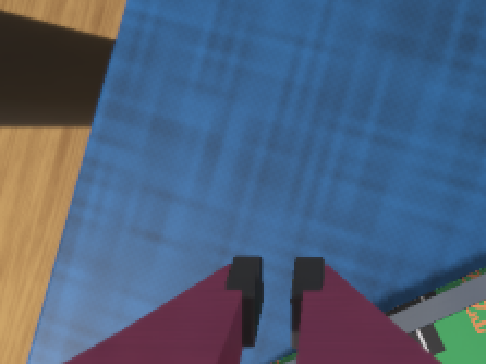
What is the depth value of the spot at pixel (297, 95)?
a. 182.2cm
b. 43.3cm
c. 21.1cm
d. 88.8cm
c.

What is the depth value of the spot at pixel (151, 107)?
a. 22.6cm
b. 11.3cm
a.

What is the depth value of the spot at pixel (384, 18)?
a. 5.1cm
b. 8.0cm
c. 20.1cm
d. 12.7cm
c.

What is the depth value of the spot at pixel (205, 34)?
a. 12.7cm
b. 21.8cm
b.

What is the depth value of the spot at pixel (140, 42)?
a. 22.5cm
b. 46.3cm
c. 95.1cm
a.

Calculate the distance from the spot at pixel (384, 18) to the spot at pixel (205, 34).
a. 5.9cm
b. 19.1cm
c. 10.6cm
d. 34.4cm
a.

